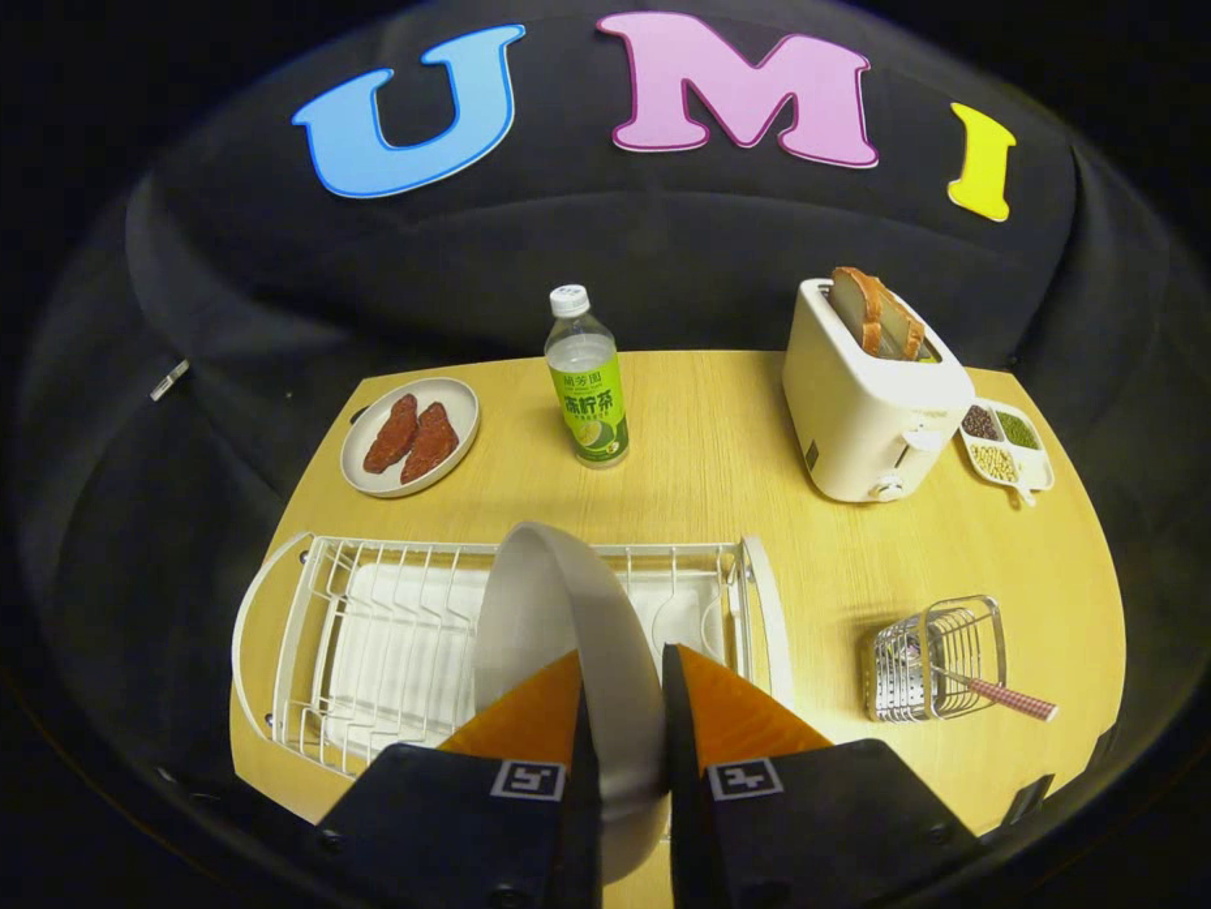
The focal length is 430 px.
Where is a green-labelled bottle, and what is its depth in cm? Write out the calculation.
Location: (584, 377)
Opposite edges: (553, 383), (619, 369)
Span in pixels = √((619 − 553)² + (383 − 369)²) = 67 px
Actual span ≈ 5.9 cm
Distance from the camera = focal length × actual span ÷ span in pixels = 430 × 5.9 ÷ 67 = 37.9 cm
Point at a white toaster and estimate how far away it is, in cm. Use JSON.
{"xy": [875, 403], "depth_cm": 28.7}
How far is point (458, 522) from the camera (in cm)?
41.8
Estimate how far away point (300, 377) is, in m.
0.597
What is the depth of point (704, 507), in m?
0.419
